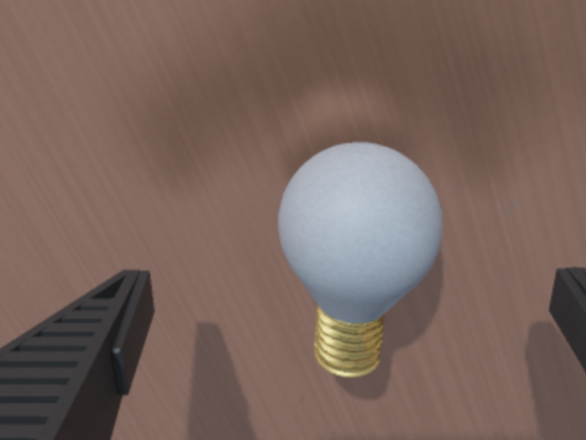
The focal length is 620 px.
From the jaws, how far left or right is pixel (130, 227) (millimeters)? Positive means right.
-46
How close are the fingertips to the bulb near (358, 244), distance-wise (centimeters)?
1.3
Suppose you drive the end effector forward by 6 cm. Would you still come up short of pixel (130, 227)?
nope
